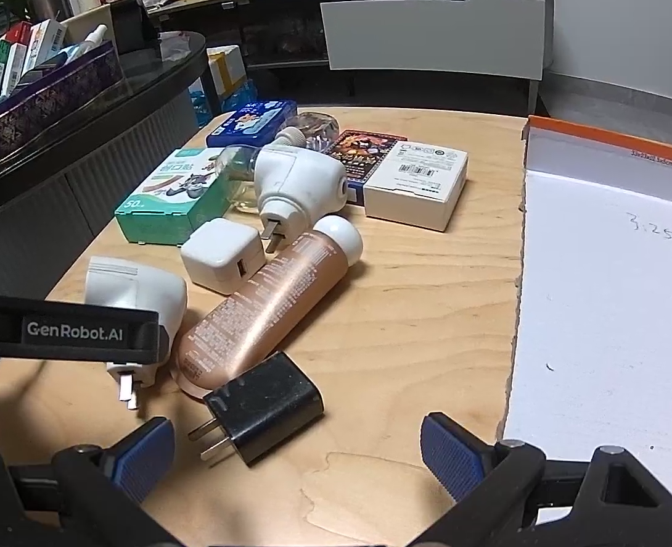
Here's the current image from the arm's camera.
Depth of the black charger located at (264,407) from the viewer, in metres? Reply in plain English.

It's roughly 0.192m from the lens.

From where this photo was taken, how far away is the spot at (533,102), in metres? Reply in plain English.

Looks like 1.253m.

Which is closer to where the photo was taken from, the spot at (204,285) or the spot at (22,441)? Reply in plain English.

The spot at (22,441) is nearer the lens.

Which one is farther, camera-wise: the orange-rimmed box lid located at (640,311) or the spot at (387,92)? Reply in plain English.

The spot at (387,92), by depth.

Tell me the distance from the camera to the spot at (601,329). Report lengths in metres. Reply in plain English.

It's 0.228m away.

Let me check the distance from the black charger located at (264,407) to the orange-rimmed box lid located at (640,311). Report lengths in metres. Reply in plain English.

0.224m or so.

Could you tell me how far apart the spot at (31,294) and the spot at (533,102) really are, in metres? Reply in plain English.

Around 1.368m.

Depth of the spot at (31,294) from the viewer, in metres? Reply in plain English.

Estimated at 0.516m.

